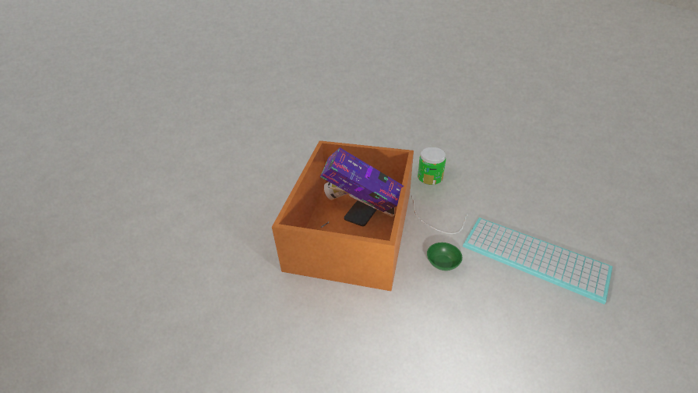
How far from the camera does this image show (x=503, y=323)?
2.999 feet

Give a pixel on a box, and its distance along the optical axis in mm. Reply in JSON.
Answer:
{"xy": [361, 180], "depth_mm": 992}

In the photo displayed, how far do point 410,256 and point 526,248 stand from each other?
1.046ft

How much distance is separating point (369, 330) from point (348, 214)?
395 mm

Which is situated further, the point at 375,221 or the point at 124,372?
the point at 375,221

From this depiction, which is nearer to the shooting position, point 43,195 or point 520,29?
point 43,195

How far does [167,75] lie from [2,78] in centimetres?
93.5

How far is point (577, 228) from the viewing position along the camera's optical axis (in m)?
1.141

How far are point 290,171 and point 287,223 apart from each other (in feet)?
1.386

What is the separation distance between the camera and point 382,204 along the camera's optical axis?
3.423ft

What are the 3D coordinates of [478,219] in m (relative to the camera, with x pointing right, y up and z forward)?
(0.389, -0.069, 1.164)

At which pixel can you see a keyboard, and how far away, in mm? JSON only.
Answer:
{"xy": [541, 259], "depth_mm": 1036}

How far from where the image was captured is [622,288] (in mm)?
979

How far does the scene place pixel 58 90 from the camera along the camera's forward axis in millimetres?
2005

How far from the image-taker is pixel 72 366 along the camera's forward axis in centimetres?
86.4

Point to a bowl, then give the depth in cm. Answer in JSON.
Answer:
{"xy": [444, 256], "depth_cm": 107.2}

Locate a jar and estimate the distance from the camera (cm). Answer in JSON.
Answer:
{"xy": [431, 165], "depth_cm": 126.3}

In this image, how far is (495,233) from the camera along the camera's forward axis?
1117mm

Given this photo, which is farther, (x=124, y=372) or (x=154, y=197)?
(x=154, y=197)

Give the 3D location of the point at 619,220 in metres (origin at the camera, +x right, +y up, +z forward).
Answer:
(0.812, -0.071, 1.163)

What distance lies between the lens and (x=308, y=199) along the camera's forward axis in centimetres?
115.8
